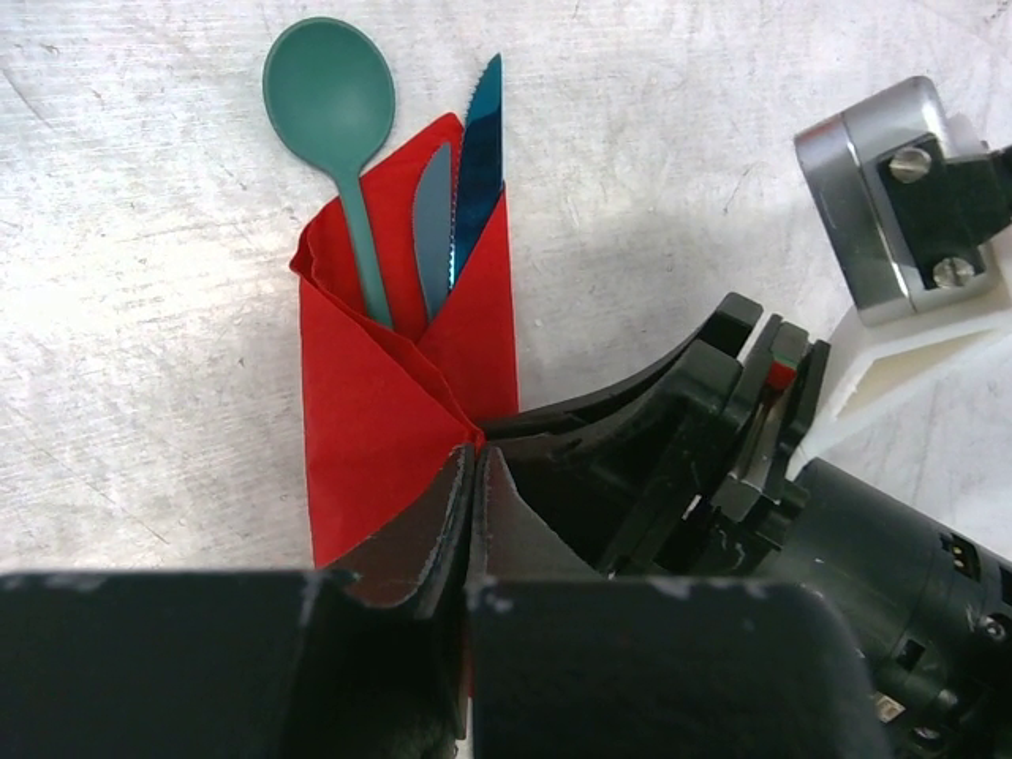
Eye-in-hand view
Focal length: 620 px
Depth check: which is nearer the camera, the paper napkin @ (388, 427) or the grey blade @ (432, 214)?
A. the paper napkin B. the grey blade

A

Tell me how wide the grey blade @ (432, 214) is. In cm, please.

1.4 centimetres

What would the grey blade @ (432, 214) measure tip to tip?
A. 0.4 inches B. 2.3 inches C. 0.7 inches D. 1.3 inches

B

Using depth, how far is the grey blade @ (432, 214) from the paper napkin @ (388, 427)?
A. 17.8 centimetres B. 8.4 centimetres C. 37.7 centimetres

B

